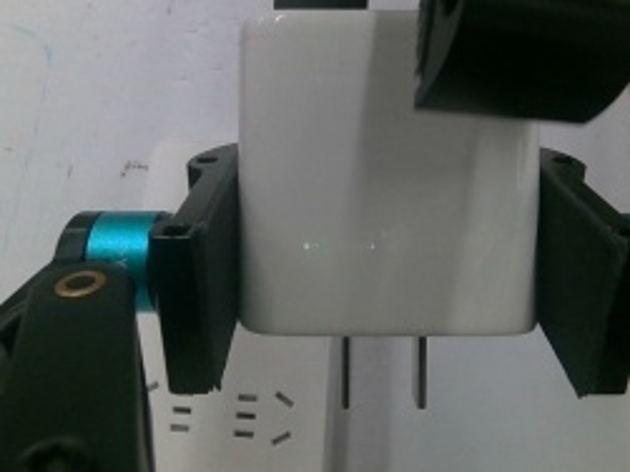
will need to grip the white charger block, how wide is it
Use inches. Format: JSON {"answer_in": 1.9}
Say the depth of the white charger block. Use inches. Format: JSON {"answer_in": 3.5}
